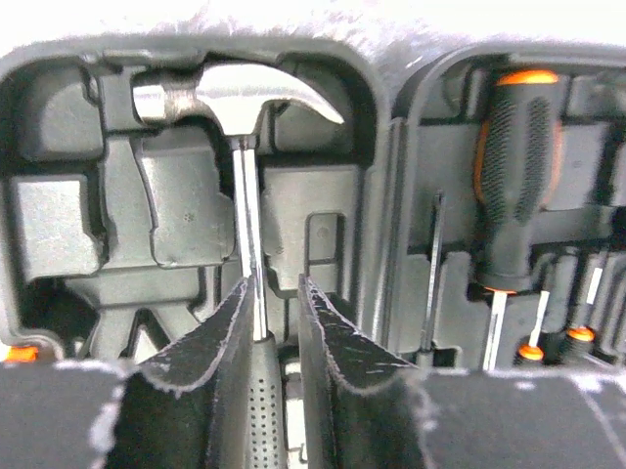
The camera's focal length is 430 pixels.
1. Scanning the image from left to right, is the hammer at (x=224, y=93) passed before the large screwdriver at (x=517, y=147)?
Yes.
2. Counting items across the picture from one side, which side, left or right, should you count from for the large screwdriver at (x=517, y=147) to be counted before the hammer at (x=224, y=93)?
Right.
